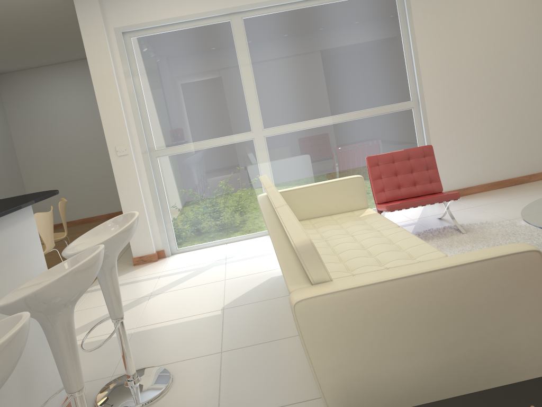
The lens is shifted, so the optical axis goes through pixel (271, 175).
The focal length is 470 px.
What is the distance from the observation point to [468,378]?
1795 millimetres

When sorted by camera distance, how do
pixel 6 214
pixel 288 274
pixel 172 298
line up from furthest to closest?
pixel 172 298
pixel 6 214
pixel 288 274

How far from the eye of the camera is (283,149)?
5649mm

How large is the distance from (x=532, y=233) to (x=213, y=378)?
117 inches

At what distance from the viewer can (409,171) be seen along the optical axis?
15.9ft

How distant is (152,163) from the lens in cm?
553

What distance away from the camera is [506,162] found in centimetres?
582

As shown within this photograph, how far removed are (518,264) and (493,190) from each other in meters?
4.46

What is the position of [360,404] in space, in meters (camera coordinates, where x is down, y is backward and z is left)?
(0.86, -1.77, -0.34)

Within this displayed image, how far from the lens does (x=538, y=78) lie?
226 inches

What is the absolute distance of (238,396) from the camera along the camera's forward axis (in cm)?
247

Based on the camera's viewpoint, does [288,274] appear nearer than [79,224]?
Yes

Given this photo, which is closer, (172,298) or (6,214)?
(6,214)

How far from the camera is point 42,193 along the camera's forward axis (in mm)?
2843

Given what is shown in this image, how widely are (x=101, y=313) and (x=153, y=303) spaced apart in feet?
1.52

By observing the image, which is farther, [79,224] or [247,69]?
[79,224]

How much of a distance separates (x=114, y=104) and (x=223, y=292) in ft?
8.41

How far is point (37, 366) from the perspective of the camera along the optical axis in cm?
236

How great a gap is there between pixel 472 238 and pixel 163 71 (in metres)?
3.73

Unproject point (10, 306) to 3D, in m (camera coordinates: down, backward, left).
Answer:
(0.47, -1.68, 0.93)

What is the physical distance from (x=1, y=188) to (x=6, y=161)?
65 cm

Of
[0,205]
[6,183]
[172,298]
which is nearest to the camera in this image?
[0,205]

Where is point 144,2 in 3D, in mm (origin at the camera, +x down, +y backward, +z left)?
(-1949, -5272, 1420)
